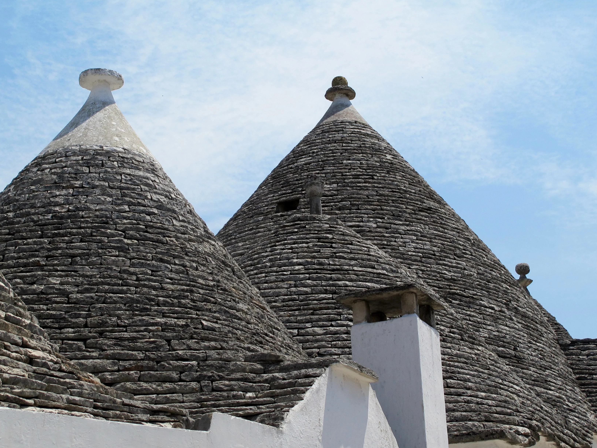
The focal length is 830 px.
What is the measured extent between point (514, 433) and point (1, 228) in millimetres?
6285

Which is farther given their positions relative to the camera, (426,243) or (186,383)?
(426,243)

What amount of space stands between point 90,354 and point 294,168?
8.15 m

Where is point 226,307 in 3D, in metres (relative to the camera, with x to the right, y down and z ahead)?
(-0.72, 0.83, 8.29)

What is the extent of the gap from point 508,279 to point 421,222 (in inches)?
84.6

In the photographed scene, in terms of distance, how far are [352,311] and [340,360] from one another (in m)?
2.87

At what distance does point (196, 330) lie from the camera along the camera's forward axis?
7.71 meters

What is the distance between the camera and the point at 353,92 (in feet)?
55.4

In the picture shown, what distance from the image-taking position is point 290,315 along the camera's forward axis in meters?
10.4

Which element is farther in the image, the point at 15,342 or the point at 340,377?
the point at 340,377

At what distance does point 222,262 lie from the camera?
9103 mm

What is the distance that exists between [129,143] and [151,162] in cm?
37

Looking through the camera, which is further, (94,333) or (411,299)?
(411,299)

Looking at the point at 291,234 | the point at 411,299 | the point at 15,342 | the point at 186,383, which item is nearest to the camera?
the point at 15,342

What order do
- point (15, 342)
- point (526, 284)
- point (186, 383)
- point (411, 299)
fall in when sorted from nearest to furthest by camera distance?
1. point (15, 342)
2. point (186, 383)
3. point (411, 299)
4. point (526, 284)

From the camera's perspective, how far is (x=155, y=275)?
8.06m

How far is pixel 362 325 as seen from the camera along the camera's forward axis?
29.7 ft

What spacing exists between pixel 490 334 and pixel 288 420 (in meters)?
6.84

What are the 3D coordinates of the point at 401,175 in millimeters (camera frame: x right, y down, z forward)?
(1852, -875, 14893)

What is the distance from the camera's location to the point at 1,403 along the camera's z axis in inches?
206

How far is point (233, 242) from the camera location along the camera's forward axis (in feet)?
42.3

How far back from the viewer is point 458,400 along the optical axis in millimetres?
9945

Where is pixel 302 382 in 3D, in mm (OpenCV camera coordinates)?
(36, 1366, 7171)
